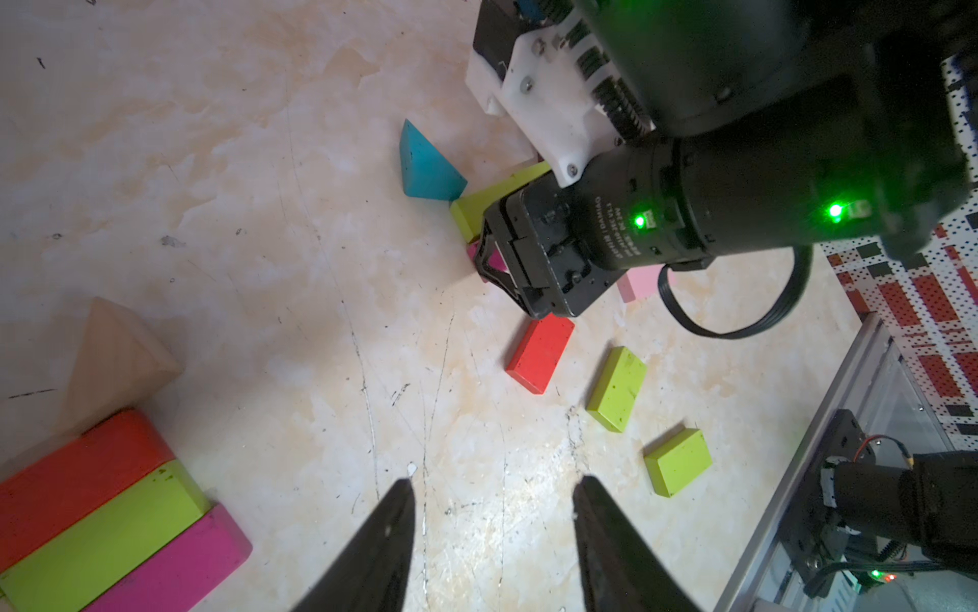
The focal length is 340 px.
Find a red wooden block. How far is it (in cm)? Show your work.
Pixel: (541, 347)
Edges: (520, 341), (559, 360)
Span in pixels = √((559 − 520)² + (360 − 341)²) = 43 px
Real span ≈ 3.3 cm
Depth = focal length × real span / span in pixels = 340 × 3.3 / 43 = 26.1 cm
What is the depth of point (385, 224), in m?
0.25
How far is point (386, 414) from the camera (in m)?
0.22
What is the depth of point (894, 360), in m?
0.50
